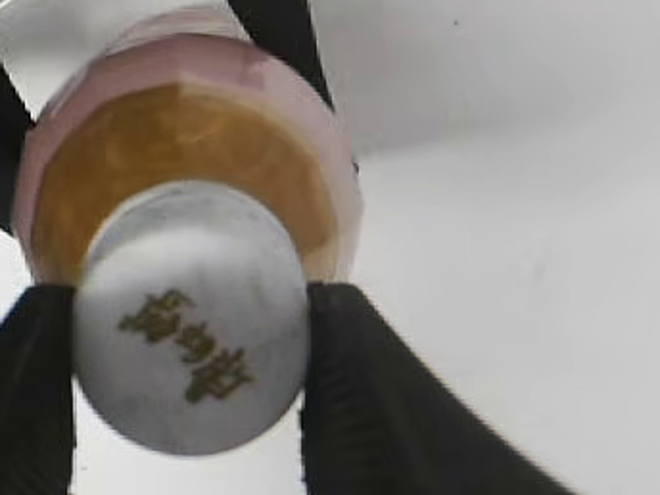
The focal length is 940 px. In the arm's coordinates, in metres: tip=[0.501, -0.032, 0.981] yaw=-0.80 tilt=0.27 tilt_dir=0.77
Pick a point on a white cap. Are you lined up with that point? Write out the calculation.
White cap: at (192, 340)
Spot straight below the gripper: (193, 356)
Gap right in the picture ≈ 0.000 m
Gap up in the picture ≈ 0.008 m
Picture right, in the arm's axes = (cos(yaw), sin(yaw)) = (cos(-0.80), sin(-0.80)) = (0.697, -0.717)
Picture up, in the arm's axes = (-sin(yaw), cos(yaw)) = (0.717, 0.697)
Move = gap right × picture right + gap up × picture up = 0.000 × (0.697, -0.717) + 0.008 × (0.717, 0.697) = (0.006, 0.006) m
Target = tip + move = (0.501, -0.032) + (0.006, 0.006) = (0.507, -0.026) m
Length of the move = √(0.006² + 0.006²) = 0.008 m
Lined up (within 0.02 m)? 0.008 < 0.02, so yes
